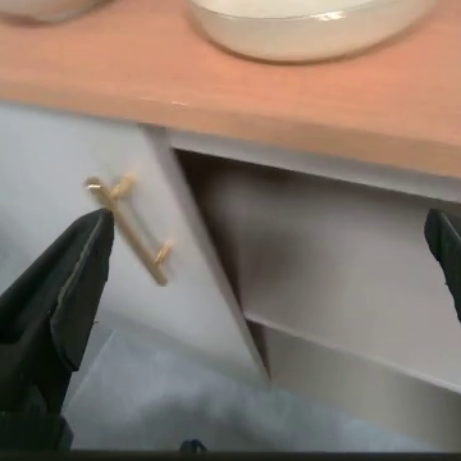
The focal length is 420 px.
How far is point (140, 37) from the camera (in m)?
0.241
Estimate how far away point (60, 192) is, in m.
0.384
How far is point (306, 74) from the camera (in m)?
0.191
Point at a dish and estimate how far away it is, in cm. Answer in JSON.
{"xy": [307, 23], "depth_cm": 17.6}
